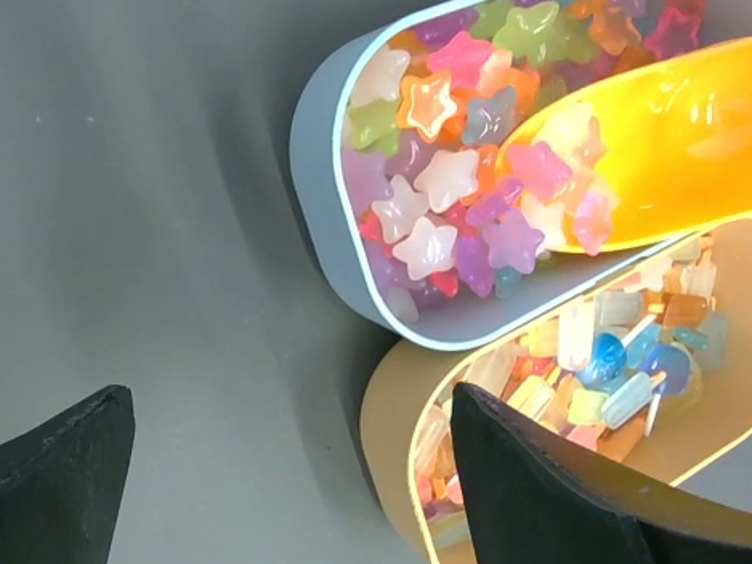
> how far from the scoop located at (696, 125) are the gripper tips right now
179 mm
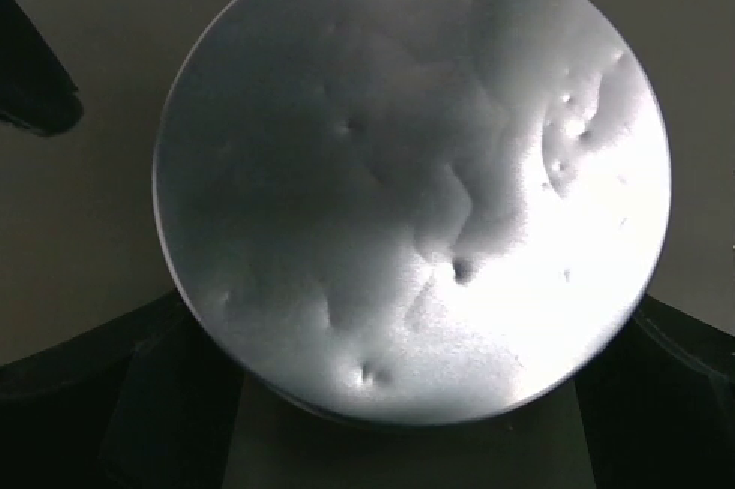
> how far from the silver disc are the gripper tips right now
63 mm
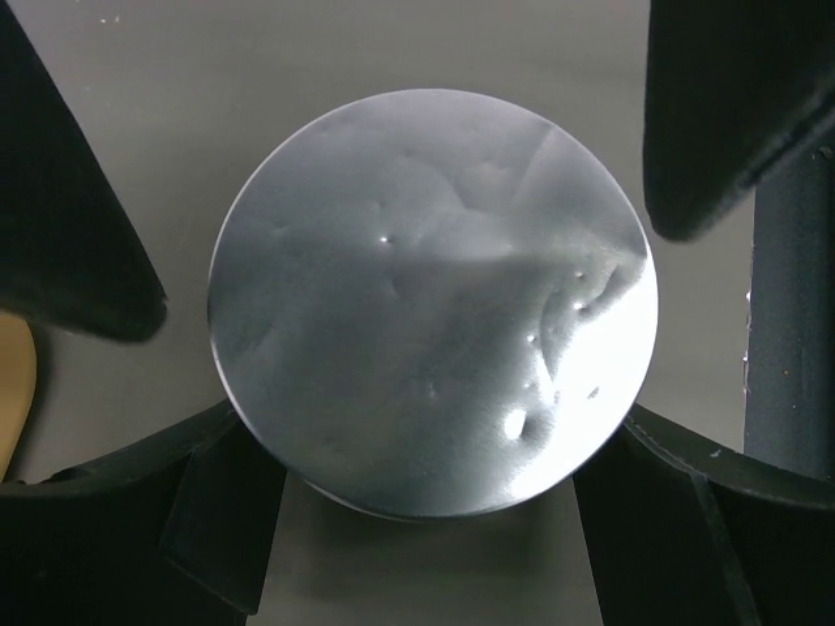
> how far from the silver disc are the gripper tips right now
62 mm
